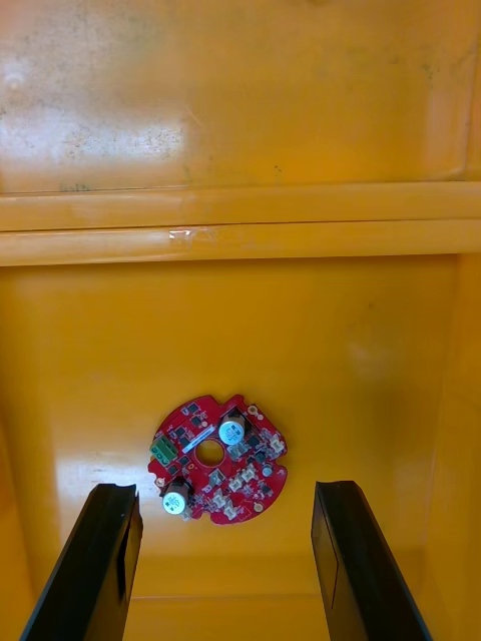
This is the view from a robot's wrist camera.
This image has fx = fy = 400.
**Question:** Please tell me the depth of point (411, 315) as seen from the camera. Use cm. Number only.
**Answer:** 24.6

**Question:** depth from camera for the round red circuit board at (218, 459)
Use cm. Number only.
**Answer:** 26.6

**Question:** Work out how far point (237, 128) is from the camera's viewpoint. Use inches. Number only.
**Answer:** 8.7

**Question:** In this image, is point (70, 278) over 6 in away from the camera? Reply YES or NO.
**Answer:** YES

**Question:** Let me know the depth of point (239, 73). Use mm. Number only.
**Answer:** 214

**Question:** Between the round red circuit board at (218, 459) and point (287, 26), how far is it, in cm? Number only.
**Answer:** 26.2

